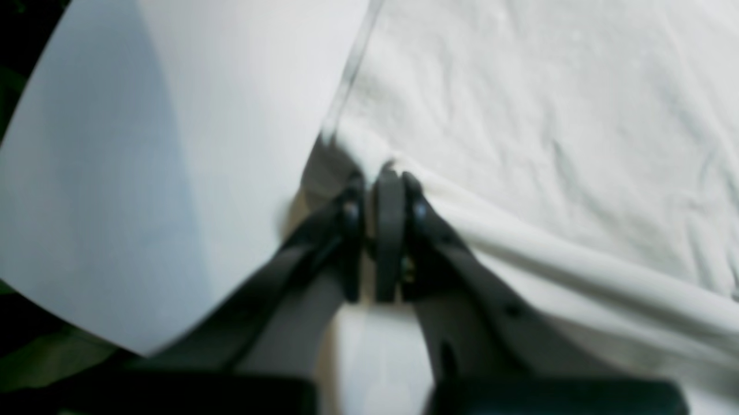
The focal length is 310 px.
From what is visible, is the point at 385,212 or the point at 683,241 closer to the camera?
the point at 385,212

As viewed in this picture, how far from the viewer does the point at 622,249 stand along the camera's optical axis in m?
0.20

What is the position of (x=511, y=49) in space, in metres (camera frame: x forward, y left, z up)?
(0.190, -0.083, 0.099)

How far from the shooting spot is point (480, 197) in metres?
0.19

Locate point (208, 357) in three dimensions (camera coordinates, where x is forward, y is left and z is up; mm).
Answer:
(49, 26, -23)

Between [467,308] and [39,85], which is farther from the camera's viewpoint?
[39,85]

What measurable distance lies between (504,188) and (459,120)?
0.163 feet

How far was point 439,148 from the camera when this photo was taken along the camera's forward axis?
0.19m

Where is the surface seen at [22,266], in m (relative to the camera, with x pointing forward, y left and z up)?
(0.169, 0.195, -0.031)

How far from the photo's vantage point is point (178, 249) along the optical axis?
0.575 ft

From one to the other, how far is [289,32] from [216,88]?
5.3cm

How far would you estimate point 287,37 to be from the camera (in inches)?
7.09

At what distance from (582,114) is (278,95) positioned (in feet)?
0.61

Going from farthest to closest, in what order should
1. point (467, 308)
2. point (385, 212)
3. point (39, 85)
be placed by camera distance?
1. point (39, 85)
2. point (385, 212)
3. point (467, 308)

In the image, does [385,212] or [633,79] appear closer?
[385,212]

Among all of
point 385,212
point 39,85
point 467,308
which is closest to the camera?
point 467,308

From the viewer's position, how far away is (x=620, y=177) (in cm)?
19.5

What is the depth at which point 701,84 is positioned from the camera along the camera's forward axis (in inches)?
7.86

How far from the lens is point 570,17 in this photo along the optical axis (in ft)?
0.64

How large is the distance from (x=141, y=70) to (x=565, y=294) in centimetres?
27.8

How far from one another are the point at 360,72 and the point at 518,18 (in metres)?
0.10

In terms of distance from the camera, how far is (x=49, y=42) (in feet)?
0.56
